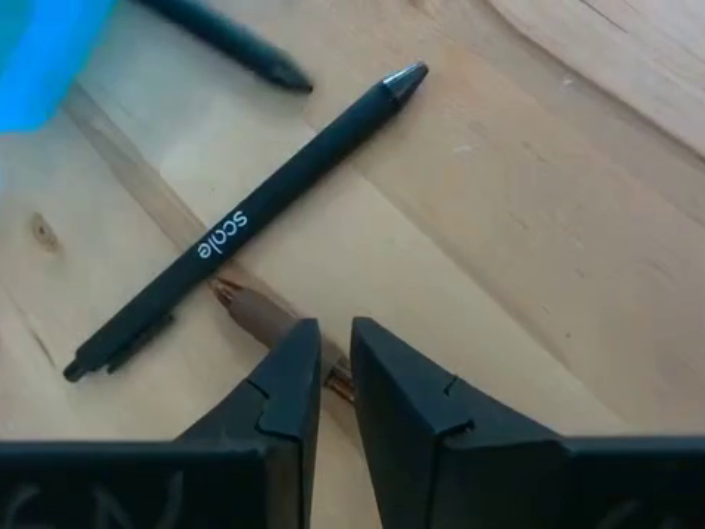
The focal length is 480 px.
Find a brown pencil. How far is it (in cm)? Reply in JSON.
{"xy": [263, 318], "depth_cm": 13.8}
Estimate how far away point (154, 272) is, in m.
0.155
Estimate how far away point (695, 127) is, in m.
0.109
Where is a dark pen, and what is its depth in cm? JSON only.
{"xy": [143, 316], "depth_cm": 15.1}
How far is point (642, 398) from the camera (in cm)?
11.0
